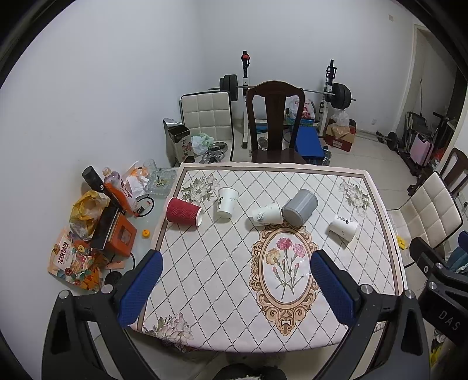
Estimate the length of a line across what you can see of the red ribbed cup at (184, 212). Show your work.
True size ~ 7.9 cm
Edge pixels: (180, 224), (188, 202)
Size in the image = sqrt((188 - 180)**2 + (224 - 202)**2) = 23 px
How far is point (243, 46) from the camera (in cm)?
153.8
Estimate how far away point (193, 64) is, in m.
1.405
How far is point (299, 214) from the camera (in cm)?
51.7
